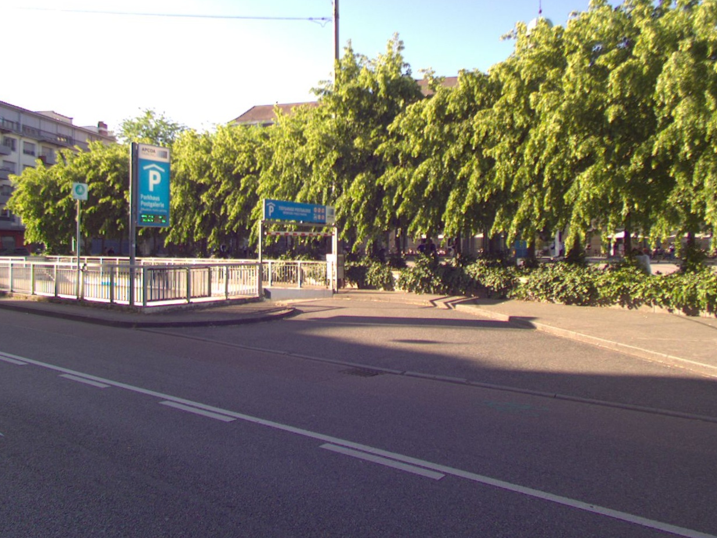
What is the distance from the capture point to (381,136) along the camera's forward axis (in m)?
19.7

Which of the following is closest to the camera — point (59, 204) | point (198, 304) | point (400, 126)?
point (198, 304)

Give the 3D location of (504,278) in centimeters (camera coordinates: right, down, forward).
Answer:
(394, 24, 1664)

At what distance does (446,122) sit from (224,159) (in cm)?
1340

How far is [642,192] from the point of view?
13.5 m

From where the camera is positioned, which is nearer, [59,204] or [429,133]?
[429,133]

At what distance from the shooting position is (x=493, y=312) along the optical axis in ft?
44.9

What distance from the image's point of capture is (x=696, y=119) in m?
12.1

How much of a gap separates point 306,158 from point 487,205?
650 centimetres

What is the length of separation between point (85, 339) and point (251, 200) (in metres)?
16.2

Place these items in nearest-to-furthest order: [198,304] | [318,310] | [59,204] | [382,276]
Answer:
[198,304]
[318,310]
[382,276]
[59,204]

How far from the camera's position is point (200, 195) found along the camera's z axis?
1091 inches

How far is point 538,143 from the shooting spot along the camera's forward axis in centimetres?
1476

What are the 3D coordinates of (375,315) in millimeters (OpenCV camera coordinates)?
(377, 1058, 13897)

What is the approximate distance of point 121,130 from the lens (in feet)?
155

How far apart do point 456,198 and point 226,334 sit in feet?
27.4

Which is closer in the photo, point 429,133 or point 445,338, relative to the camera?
point 445,338

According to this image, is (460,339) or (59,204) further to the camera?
(59,204)

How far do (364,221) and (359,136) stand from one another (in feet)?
9.21

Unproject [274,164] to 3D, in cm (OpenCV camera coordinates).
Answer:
(-344, -419, 2337)

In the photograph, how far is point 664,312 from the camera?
13.8 meters

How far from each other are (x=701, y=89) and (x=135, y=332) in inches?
465

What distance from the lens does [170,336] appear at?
1079cm
